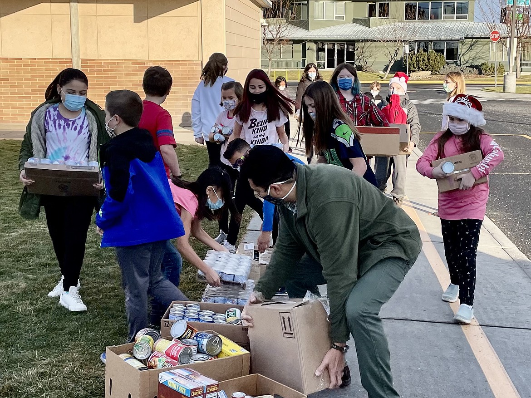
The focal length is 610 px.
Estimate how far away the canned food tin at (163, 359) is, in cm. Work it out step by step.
Endpoints: (146, 363), (179, 363)
Actual size ≈ 17.1 cm
Apparent size = 179 - 146 = 33 px
Depth = focal length · actual size / apparent size = 610 · 17.1 / 33 = 316.1 cm
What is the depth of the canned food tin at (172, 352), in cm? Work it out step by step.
Endpoints: (154, 342), (190, 357)
Actual size ≈ 20.8 cm
Apparent size = √((190 - 154)² + (357 - 342)²) = 39 px
Depth = focal length · actual size / apparent size = 610 · 20.8 / 39 = 325.3 cm
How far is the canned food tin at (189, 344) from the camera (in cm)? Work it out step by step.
Endpoints: (181, 339), (196, 353)
Actual size ≈ 11.4 cm
Apparent size = √((196 - 181)² + (353 - 339)²) = 21 px
Depth = focal length · actual size / apparent size = 610 · 11.4 / 21 = 331.1 cm
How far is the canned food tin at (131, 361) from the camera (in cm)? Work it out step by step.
Endpoints: (120, 353), (145, 370)
Actual size ≈ 15.7 cm
Apparent size = √((145 - 120)² + (370 - 353)²) = 30 px
Depth = focal length · actual size / apparent size = 610 · 15.7 / 30 = 319.2 cm
